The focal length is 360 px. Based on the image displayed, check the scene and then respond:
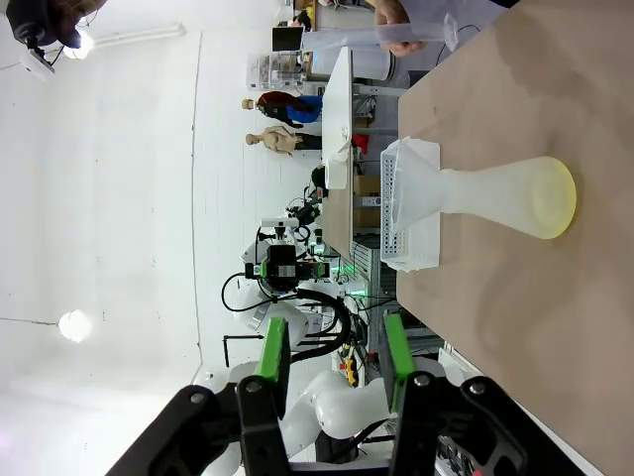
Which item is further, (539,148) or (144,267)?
(144,267)

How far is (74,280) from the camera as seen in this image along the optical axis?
3838mm

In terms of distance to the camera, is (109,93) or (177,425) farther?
(109,93)

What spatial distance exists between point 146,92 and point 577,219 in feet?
15.648

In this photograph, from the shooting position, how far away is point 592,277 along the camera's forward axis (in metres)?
0.320

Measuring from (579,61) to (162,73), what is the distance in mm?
4755

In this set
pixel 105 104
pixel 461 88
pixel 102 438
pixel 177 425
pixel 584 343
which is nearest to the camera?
pixel 177 425

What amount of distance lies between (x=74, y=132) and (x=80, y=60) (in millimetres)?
1069

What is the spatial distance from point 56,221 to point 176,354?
7.685ft

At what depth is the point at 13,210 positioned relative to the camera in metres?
3.518

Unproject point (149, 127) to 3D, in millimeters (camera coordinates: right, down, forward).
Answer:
(-2125, -1438, 3970)

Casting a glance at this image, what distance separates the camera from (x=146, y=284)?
4.055m

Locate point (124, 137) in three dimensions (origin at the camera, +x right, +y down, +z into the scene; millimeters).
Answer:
(-2448, -1322, 3908)

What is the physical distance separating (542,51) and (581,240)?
0.260 metres

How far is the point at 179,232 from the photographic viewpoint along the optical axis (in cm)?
411.4

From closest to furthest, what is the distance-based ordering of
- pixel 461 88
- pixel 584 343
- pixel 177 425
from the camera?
pixel 177 425, pixel 584 343, pixel 461 88

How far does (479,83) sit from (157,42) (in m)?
4.806

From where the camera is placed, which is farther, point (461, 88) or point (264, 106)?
point (264, 106)

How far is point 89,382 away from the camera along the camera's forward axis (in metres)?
3.554

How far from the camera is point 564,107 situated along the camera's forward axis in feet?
1.151

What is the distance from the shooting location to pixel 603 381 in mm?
283

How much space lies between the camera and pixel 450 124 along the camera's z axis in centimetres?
67.0

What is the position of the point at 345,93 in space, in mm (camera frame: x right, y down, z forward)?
(135, -782, 1771)
